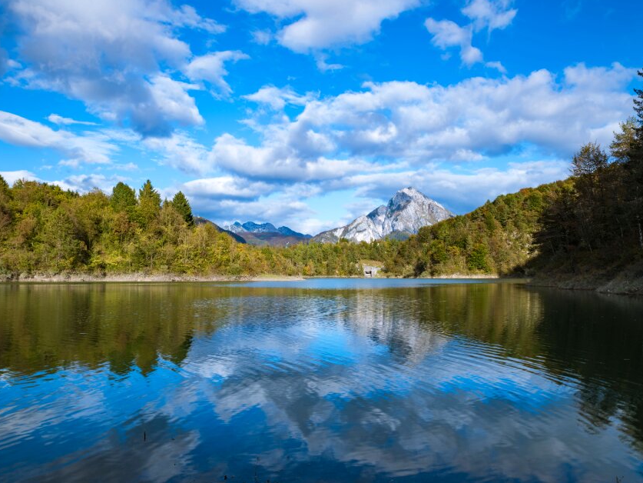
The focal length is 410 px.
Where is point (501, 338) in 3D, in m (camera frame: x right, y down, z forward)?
(9.46, 5.09, 21.44)

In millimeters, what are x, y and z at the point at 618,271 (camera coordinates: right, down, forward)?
(39227, 3943, 53825)

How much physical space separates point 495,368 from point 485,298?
35.4 meters

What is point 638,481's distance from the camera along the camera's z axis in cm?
700

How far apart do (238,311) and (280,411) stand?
24.3 meters

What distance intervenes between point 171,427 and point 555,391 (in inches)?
427

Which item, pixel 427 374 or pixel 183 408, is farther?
pixel 427 374

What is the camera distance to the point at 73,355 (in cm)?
1669

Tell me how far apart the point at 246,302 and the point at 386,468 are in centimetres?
3592

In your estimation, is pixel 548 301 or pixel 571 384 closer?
pixel 571 384

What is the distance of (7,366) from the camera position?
1475 cm

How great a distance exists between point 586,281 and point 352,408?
61.6 meters

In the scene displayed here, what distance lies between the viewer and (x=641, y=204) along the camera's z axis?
35055 mm

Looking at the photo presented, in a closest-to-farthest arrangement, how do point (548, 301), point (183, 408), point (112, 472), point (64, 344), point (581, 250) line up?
point (112, 472)
point (183, 408)
point (64, 344)
point (548, 301)
point (581, 250)

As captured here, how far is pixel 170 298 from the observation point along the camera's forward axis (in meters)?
46.8

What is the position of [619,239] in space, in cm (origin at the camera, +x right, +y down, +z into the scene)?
(4357, -25, 5948)

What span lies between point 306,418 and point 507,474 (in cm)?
468

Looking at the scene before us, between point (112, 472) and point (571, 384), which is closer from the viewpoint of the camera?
point (112, 472)

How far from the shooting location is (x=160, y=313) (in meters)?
31.4

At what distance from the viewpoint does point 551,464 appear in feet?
25.3

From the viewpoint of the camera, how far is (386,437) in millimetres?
8966

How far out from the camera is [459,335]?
73.0 ft

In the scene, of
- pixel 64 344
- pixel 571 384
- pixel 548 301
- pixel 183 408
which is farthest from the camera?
pixel 548 301
